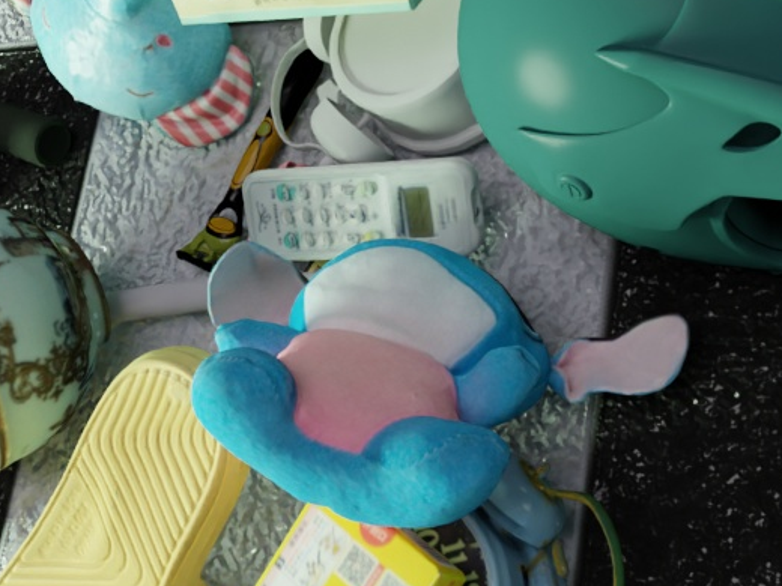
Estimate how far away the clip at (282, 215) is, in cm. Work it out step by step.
Edge pixels: (288, 166), (288, 260)
True size across the view ≈ 5.3 cm
Size in the image = 260 - 166 = 94 px
Focal length ≈ 1380 px
Distance = focal length · true size / size in the image = 1380 · 5.3 / 94 = 77.8 cm
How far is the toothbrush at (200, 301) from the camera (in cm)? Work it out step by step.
Edge pixels: (109, 302), (294, 298)
True size across the view ≈ 10.2 cm
Size in the image = √((294 - 109)² + (302 - 298)²) = 185 px
Distance = focal length · true size / size in the image = 1380 · 10.2 / 185 = 76.1 cm
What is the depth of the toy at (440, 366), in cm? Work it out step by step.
Edge pixels: (193, 406), (686, 325)
True size across the view ≈ 22.2 cm
Size in the image = √((686 - 193)² + (406 - 325)²) = 500 px
Distance = focal length · true size / size in the image = 1380 · 22.2 / 500 = 61.3 cm
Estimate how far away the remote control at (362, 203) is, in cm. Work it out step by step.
Edge pixels: (243, 215), (482, 205)
True size across the view ≈ 12.5 cm
Size in the image = √((482 - 243)² + (215 - 205)²) = 239 px
Distance = focal length · true size / size in the image = 1380 · 12.5 / 239 = 72.2 cm
